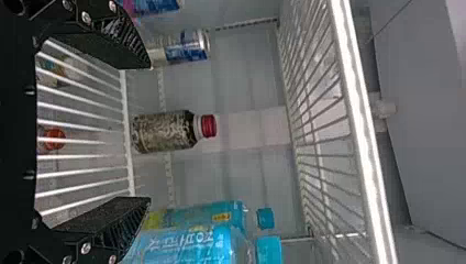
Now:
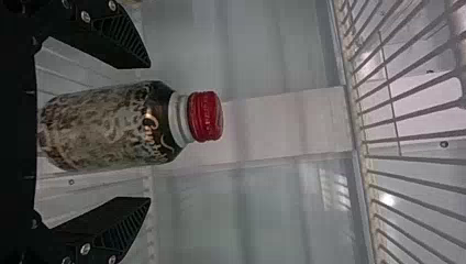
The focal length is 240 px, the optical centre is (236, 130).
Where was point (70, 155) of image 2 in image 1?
[147, 145]
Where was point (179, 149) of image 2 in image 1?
[196, 141]
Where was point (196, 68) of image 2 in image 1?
[197, 93]
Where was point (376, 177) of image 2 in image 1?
[302, 159]
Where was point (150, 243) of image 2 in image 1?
[171, 201]
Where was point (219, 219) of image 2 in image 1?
[213, 186]
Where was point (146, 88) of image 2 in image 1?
[183, 114]
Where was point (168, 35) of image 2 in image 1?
[179, 72]
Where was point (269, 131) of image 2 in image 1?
[243, 132]
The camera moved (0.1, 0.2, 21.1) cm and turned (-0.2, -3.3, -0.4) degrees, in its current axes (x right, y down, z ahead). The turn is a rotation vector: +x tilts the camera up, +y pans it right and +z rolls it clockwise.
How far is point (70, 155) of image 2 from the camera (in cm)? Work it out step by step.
Same point in image 1: (147, 145)
Lens distortion: small
With the camera's turn undone = (147, 145) rotated by (0.2, 3.3, 0.4) degrees = (162, 143)
Shift in x = 162 - 70 = 92 px
Pixels from centre = 162 - 236 = -74 px
Depth = (focal length * move right - pixels from centre * move ahead) / shift = (240 * 0.1 - (-74) * 21.1) / 92 = (24 - (-1561.4)) / 92 = 1585.4 / 92 = 17.2 cm
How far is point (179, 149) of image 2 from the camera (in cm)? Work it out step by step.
Same point in image 1: (196, 141)
Lens distortion: small
With the camera's turn undone = (196, 141) rotated by (0.2, 3.3, 0.4) degrees = (210, 140)
Shift in x = 210 - 179 = 31 px
Pixels from centre = 210 - 236 = -26 px
Depth = (focal length * move right - pixels from centre * move ahead) / shift = (240 * 0.1 - (-26) * 21.1) / 31 = (24 - (-548.6)) / 31 = 572.6 / 31 = 18.5 cm
